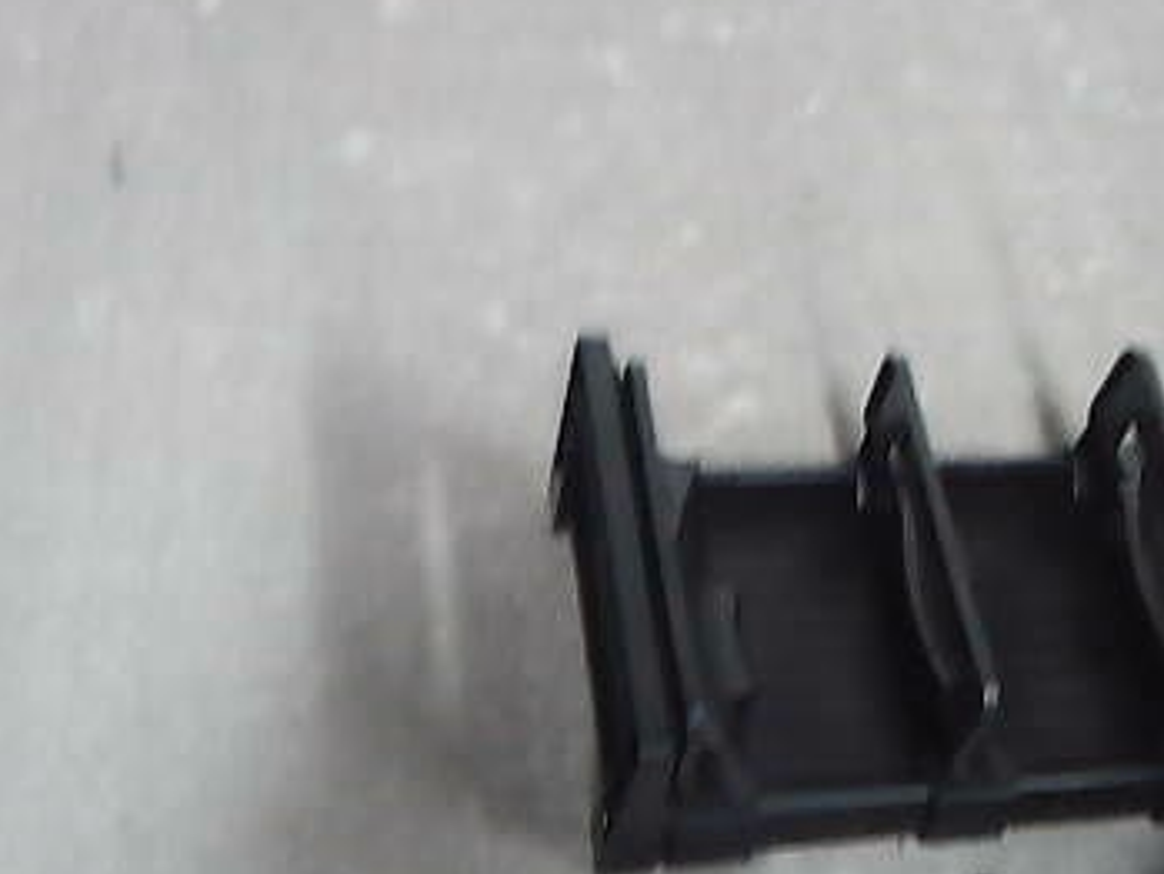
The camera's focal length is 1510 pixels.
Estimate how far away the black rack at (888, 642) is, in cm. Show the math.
Real size ≈ 12.7 cm
Edge pixels: (1127, 355), (1127, 812)
Apparent size = 812 − 355 = 457 px
Depth = focal length × real size ÷ apparent size = 1510 × 12.7 ÷ 457 = 42.0 cm
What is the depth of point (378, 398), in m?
0.471
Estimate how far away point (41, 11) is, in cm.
53.5
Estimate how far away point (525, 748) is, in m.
0.418
